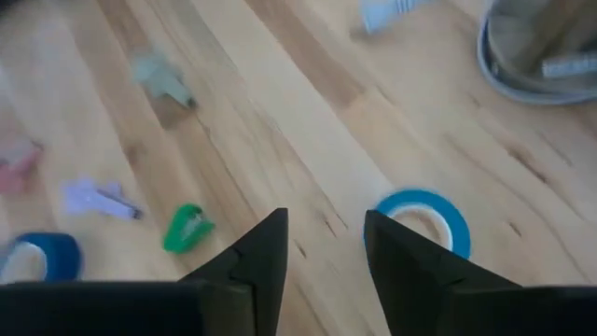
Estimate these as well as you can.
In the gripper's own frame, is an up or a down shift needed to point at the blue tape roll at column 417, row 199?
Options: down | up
down
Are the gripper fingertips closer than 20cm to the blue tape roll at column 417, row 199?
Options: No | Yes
Yes
